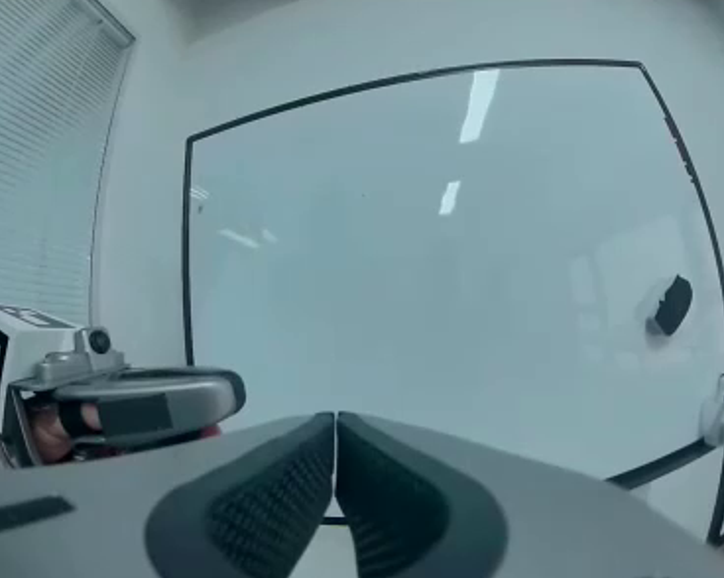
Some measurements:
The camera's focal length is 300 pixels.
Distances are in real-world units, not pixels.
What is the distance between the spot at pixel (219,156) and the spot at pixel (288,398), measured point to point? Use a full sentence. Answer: The distance of the spot at pixel (219,156) from the spot at pixel (288,398) is about 0.570 m.
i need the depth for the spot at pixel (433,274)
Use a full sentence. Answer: The distance between the lens and the spot at pixel (433,274) is 0.533 m.
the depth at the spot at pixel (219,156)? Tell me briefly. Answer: The depth of the spot at pixel (219,156) is 0.618 m.
